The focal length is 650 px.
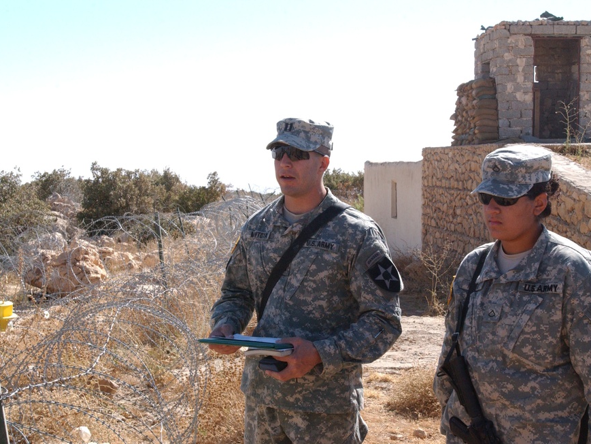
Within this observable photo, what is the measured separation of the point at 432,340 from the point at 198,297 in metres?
2.48

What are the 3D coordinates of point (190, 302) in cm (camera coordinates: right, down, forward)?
(-81, 62, 506)

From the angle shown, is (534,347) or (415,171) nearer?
(534,347)

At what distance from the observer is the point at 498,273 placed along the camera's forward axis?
195cm

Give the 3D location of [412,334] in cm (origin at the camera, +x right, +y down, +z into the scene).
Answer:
(127, 122, 706)

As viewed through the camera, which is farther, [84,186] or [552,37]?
[84,186]

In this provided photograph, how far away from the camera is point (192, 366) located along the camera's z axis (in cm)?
345

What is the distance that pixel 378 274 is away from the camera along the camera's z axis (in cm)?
212

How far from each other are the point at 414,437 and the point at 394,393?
0.69 meters

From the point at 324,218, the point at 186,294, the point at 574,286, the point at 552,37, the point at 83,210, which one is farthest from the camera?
the point at 83,210

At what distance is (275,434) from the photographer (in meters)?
2.20

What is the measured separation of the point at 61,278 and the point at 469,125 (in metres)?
7.69

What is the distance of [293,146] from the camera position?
2.25 m

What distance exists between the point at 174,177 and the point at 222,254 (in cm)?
1745

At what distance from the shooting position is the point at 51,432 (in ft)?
13.4

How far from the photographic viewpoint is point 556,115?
1316 cm

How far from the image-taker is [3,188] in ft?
61.9

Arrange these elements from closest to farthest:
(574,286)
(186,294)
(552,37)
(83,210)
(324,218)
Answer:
(574,286)
(324,218)
(186,294)
(552,37)
(83,210)

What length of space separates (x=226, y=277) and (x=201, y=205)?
17.0m

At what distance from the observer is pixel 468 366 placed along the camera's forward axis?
6.42ft

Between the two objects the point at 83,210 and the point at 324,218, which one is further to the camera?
the point at 83,210

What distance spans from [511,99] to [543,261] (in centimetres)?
1043

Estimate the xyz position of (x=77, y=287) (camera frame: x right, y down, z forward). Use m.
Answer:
(-3.09, 0.93, 9.24)
